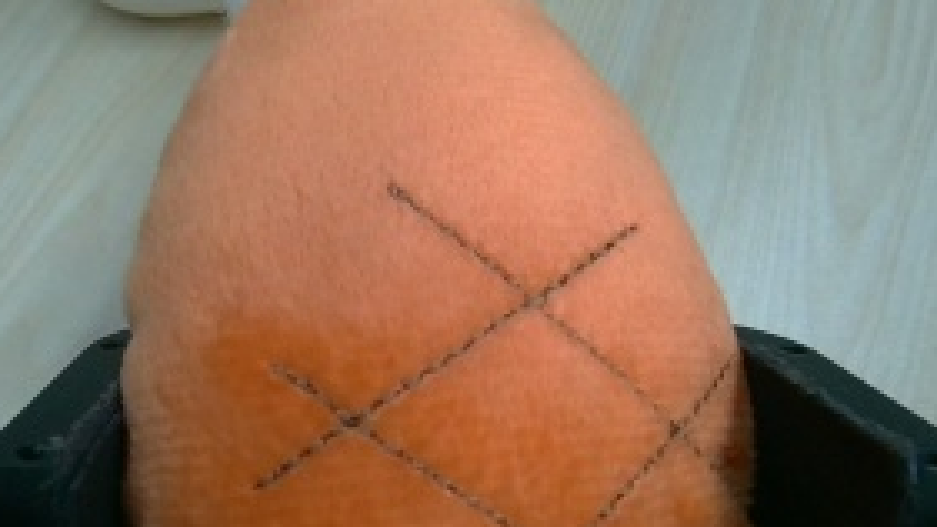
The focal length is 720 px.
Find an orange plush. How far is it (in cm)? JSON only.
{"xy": [438, 401], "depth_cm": 6.6}
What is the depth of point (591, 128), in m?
0.08
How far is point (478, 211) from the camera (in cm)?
6.9
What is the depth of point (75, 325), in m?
0.18
